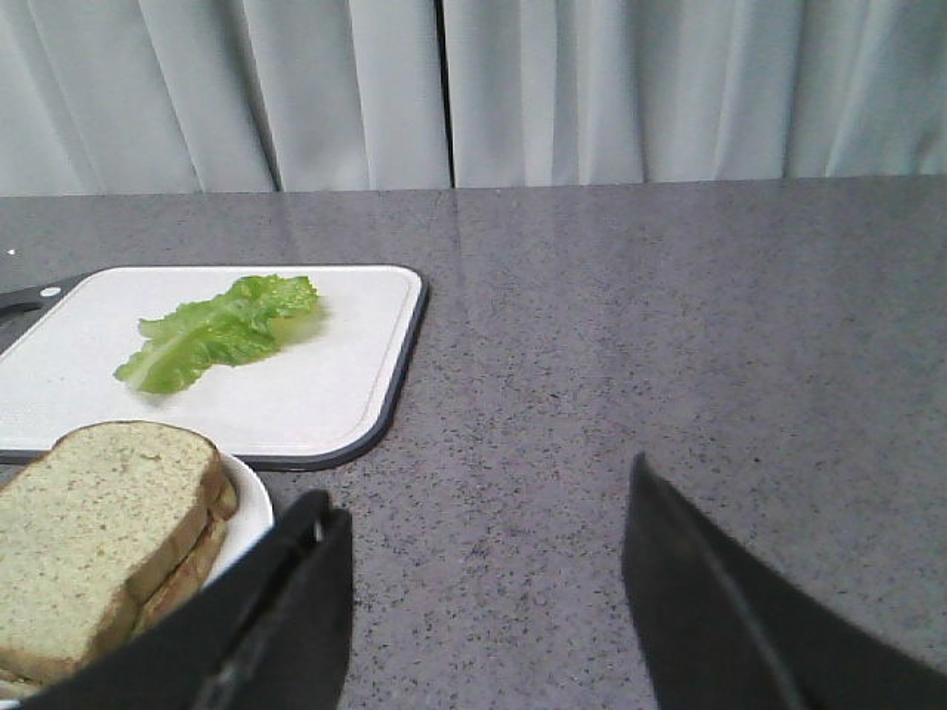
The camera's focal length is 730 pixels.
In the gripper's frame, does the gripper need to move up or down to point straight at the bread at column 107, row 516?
The gripper should go down.
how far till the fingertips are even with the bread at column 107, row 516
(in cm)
Looks like 20.2 cm.
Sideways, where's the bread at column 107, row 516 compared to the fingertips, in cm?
I'd say 17.9 cm to the left.
